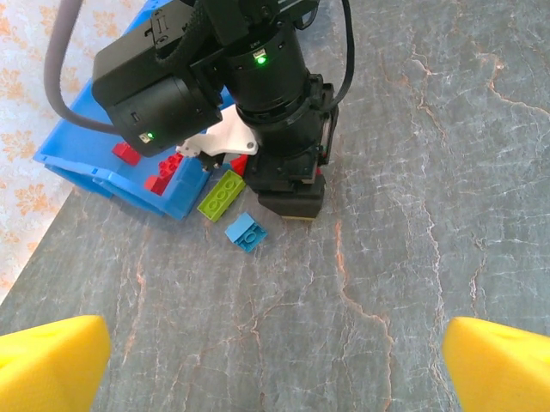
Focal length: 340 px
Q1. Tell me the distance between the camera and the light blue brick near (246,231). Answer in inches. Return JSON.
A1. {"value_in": 14.0}

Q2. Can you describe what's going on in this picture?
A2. A black robot arm with small green lights reaches down to a dark, stone-patterned surface beside a blue plastic bin. Some red toy bricks are in the bin, and a few colourful bricks lie near the arm's tip. Two yellow gripper fingers poke in at the bottom corners.

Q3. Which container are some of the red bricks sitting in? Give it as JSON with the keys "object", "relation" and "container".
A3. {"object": "red bricks", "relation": "in", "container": "blue plastic bin"}

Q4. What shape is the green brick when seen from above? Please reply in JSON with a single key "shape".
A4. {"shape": "rectangle"}

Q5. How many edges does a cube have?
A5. Twelve edges

